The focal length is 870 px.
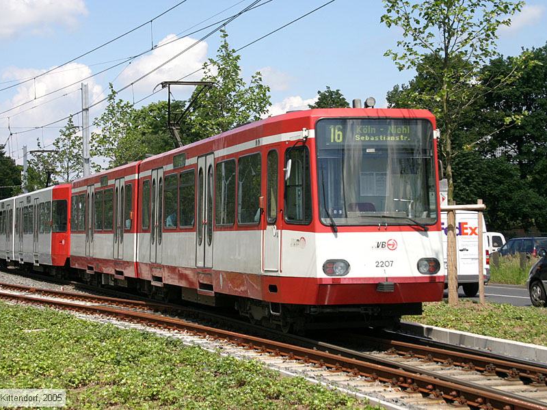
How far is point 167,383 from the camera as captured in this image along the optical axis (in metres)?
9.09

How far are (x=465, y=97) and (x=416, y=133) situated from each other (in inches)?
232

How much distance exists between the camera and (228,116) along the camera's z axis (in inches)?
1205

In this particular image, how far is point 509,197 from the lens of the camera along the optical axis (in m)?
58.2

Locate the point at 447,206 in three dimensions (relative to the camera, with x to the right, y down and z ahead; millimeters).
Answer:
(3412, 20, 17078)

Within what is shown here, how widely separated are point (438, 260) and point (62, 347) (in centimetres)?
538

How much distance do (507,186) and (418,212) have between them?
48.0 m

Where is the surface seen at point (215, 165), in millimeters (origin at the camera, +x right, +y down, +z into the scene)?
(-1015, -702, 15238)

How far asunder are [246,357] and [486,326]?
4.69 m

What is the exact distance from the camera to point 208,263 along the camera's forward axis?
15494 millimetres

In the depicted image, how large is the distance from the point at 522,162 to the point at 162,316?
1852 inches

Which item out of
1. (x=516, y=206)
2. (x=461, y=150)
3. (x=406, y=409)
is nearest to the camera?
(x=406, y=409)

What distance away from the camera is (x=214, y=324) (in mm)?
16299

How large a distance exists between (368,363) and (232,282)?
180 inches

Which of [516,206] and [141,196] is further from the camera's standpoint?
[516,206]

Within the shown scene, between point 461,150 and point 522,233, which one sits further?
point 522,233

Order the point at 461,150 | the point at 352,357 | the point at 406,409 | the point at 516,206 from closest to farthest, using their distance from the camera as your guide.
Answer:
1. the point at 406,409
2. the point at 352,357
3. the point at 461,150
4. the point at 516,206

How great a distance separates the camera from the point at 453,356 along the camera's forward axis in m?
10.8

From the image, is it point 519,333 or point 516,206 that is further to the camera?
point 516,206

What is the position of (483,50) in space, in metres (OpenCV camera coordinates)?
(4.20, -3.10, 17.46)

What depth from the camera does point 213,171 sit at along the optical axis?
50.4ft

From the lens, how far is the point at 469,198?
58055mm

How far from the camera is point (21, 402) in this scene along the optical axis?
8.13 metres
